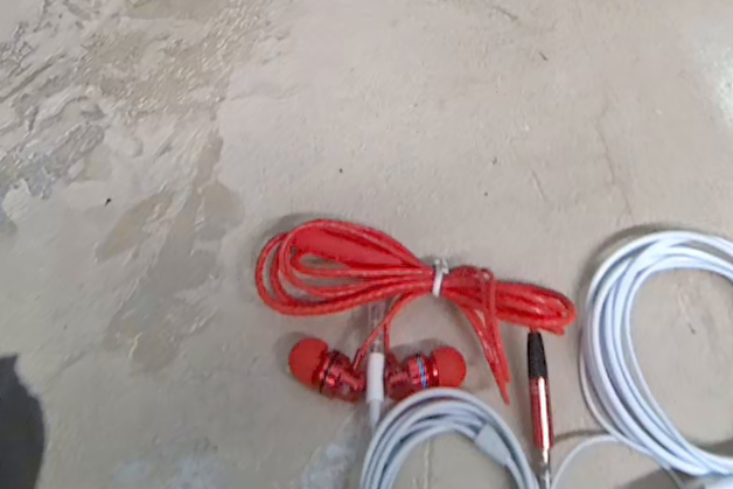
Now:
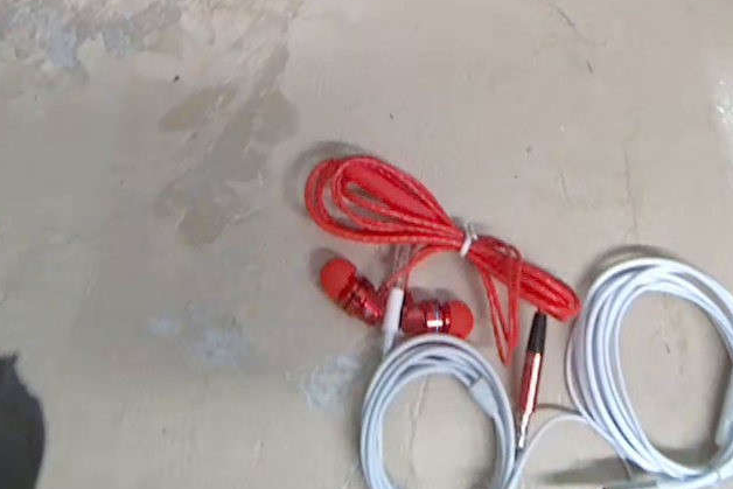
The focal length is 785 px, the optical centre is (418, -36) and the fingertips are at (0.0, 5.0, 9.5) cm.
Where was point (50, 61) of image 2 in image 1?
out of view
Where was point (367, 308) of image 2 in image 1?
[346, 384]
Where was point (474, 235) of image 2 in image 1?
[445, 269]
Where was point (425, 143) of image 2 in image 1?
[383, 188]
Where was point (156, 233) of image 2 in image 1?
[110, 371]
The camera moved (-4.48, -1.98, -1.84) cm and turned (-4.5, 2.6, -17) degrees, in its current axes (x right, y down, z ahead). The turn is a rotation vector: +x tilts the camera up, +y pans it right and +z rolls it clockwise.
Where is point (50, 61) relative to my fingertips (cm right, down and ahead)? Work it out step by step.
Match in image 1: out of view, so can't triangulate
Estimated depth ≈ 28.0 cm
Right of the camera ≈ -13.1 cm
Down from the camera ≈ 3.3 cm
From the fingertips = (right, down, depth) - fingertips = (-13.1, 3.3, 28.0) - (0.0, 5.0, 9.5) = (-13.1, -1.7, 18.5) cm
Between the fingers? no
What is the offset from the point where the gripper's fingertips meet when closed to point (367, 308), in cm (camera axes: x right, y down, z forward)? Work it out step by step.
Match in image 1: (346, 384)
Lens distortion: small
With the camera's turn undone = (346, 384) rotated by (4.5, -2.6, 17) degrees = (206, 269)
Disparity in x = 206 - 367 = -161 px
Pixels from centre = 206 - 418 = -212 px
Depth = (focal length * move right - pixels from centre * move ahead) / disparity = (785 * (-4.48) - (-212) * (-1.84)) / (-161) = (-3516.8 - 390.08) / (-161) = -3906.88 / (-161) = 24.3 cm
Right of the camera ≈ -1.6 cm
Down from the camera ≈ 10.0 cm
From the fingertips = (right, down, depth) - fingertips = (-1.6, 10.0, 24.3) - (0.0, 5.0, 9.5) = (-1.6, 5.0, 14.8) cm
Between the fingers? no
